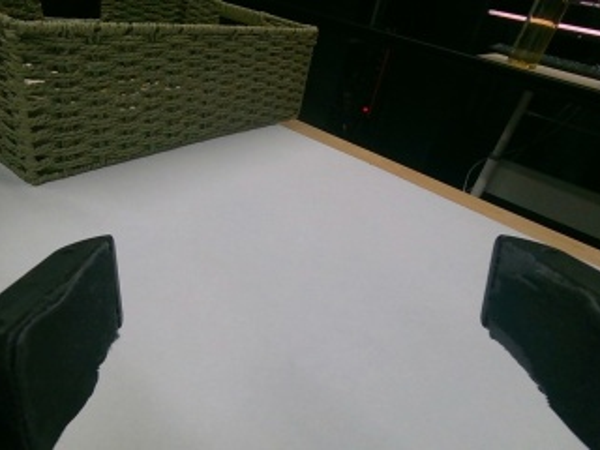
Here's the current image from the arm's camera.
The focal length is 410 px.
The distance separating the point at <518, 175> and the basket near <104, 85> is roughly 1.679 m.
Measured from the camera, the point at <390, 398> is 0.220 m away.
The scene depth at the basket near <104, 85> is 0.315 m.
The depth of the point at <216, 179> is 0.381 m.
The camera sees the point at <51, 79> at a depth of 0.278 m.
The point at <518, 175> sits 1.657 m from the camera.
